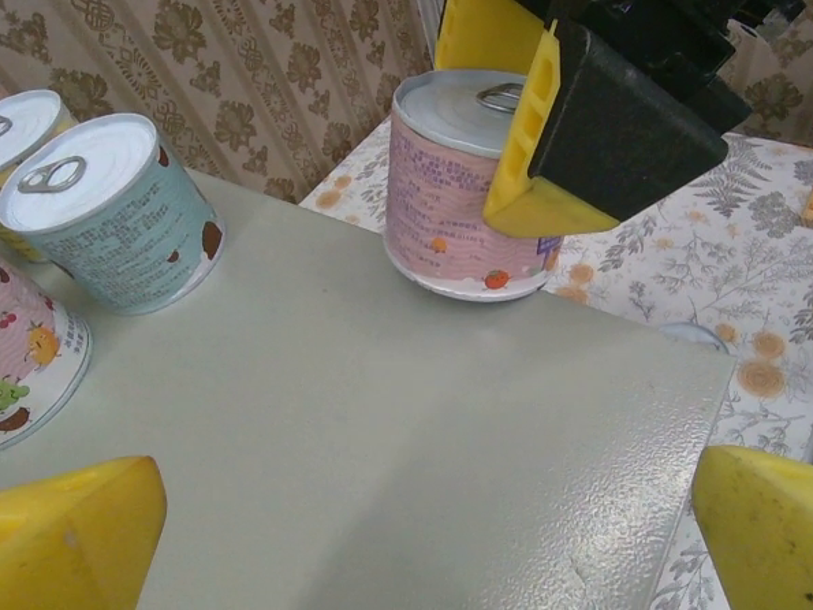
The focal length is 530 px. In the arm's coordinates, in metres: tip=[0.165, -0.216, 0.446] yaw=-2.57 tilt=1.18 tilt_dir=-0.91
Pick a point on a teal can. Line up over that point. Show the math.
Teal can: at (104, 200)
Spot straight below the gripper: (489, 580)
Offset right in the picture: about -0.134 m
Offset up in the picture: about 0.129 m
Picture right, in the arm's axes = (cos(yaw), sin(yaw)) = (cos(-2.57), sin(-2.57)) = (-0.841, -0.541)
Picture up, in the arm's axes = (-sin(yaw), cos(yaw)) = (0.541, -0.841)
Move = offset right * picture right + offset up * picture up = -0.134 * (-0.841, -0.541) + 0.129 * (0.541, -0.841) = (0.182, -0.036) m
Target = tip + move = (0.165, -0.216) + (0.182, -0.036) = (0.347, -0.252) m
Distance to move = sqrt(0.182^2 + (-0.036)^2) = 0.186 m
Lined up already (within 0.02 m)? 0.186 >= 0.02, so no
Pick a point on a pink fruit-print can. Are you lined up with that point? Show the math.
Pink fruit-print can: at (454, 114)
Spot straight below the gripper: (489, 580)
Offset right in the picture: about 0.009 m, after correcting for the viewing angle (in raw pixels, the point is left of the landing spot)
Offset up in the picture: about 0.127 m
Picture right, in the arm's axes = (cos(yaw), sin(yaw)) = (cos(-2.57), sin(-2.57)) = (-0.841, -0.541)
Picture up, in the arm's axes = (-sin(yaw), cos(yaw)) = (0.541, -0.841)
Move = offset right * picture right + offset up * picture up = 0.009 * (-0.841, -0.541) + 0.127 * (0.541, -0.841) = (0.061, -0.112) m
Target = tip + move = (0.165, -0.216) + (0.061, -0.112) = (0.226, -0.328) m
Distance to move = sqrt(0.061^2 + (-0.112)^2) = 0.128 m
Lined up (within 0.02 m)? 0.128 >= 0.02, so no
